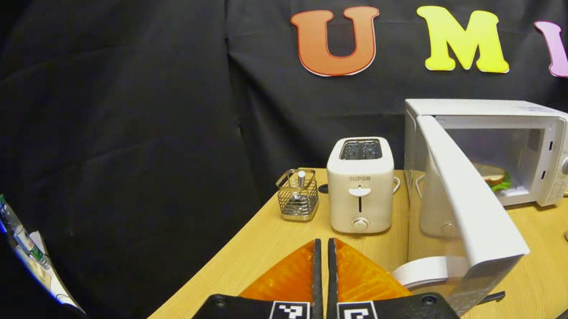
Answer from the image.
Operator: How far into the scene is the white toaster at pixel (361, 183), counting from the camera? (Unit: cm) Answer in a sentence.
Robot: From the viewpoint of this photo, the white toaster at pixel (361, 183) is 34.4 cm away.
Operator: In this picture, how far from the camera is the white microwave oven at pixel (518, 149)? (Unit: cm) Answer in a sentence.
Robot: The depth of the white microwave oven at pixel (518, 149) is 31.7 cm.
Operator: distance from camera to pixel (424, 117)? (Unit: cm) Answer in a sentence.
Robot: From where the picture was taken, pixel (424, 117) is about 30.3 cm away.
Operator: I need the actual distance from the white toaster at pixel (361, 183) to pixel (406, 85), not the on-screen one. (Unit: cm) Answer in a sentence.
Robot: As the crow flies, the white toaster at pixel (361, 183) to pixel (406, 85) is 50.4 cm.
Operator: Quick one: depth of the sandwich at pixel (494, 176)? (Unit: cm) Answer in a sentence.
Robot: In this image, the depth of the sandwich at pixel (494, 176) is roughly 31.6 cm.
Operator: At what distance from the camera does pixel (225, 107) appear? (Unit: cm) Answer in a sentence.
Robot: The distance from the camera to pixel (225, 107) comes out to 74.5 cm.
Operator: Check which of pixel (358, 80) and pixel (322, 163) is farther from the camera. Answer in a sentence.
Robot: Of pixel (358, 80) and pixel (322, 163), the one sitting further away is pixel (322, 163).
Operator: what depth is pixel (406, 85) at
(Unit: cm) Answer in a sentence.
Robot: In camera coordinates, pixel (406, 85) has a depth of 62.6 cm.
